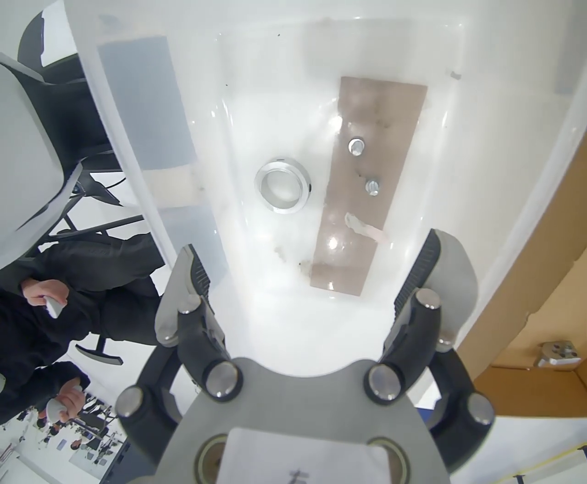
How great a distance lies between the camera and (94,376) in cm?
327.0

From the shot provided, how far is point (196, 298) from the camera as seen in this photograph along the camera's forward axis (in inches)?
3.42

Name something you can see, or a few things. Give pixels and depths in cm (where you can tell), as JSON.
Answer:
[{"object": "metal ring", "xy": [284, 184]}, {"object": "office chair", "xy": [59, 115]}, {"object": "box wall", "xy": [532, 391], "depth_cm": 26.1}, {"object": "brown strip", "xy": [385, 109], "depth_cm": 15.9}]

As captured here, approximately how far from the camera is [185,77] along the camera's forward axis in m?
0.167

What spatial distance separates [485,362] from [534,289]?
0.094 m

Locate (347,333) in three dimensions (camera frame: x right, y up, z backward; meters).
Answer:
(0.064, -0.146, -0.313)

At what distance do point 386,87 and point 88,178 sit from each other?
922 mm

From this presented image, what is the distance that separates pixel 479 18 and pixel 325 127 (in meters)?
0.113

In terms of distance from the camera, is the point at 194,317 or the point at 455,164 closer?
the point at 194,317

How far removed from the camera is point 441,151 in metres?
0.168

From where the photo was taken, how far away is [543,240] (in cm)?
16.0

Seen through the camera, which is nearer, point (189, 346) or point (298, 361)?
point (189, 346)

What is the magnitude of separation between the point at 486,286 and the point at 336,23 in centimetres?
27.0

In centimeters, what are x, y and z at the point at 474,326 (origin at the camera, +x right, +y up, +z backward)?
(18.6, -10.3, -23.4)

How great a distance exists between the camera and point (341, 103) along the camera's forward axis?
0.161m

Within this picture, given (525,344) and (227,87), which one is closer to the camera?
(227,87)

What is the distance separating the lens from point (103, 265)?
2.287 feet

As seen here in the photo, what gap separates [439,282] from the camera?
8.6cm
